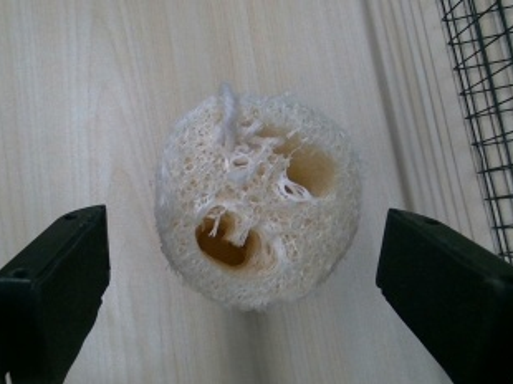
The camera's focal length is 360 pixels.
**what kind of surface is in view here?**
it's a pale surface with a light wood grain look.

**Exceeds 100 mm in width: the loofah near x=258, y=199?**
No

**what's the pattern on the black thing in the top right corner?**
a wire grid

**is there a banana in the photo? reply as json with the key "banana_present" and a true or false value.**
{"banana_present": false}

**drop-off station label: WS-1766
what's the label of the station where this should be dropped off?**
WS-1766

